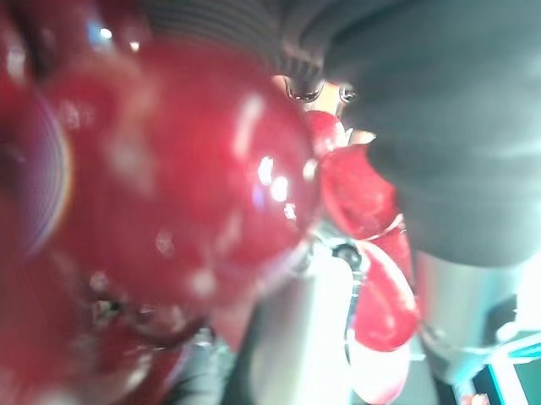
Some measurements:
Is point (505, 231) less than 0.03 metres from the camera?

no

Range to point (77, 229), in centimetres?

about 6.9 centimetres

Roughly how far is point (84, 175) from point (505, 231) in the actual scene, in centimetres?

about 10.1 centimetres

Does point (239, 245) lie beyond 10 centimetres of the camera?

no

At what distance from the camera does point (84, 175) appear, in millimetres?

about 67 millimetres

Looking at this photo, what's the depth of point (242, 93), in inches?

about 2.4 inches

